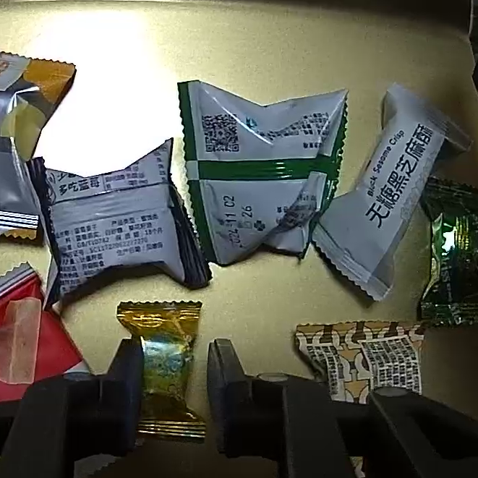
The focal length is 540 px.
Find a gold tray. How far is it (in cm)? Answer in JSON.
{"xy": [262, 21], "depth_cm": 20.9}
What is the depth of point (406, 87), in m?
0.209
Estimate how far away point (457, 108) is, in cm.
21.0
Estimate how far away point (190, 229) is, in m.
0.191
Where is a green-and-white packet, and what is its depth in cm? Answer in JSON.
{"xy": [262, 165], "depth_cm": 16.9}
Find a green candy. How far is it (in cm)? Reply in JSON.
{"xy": [458, 210], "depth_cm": 19.4}
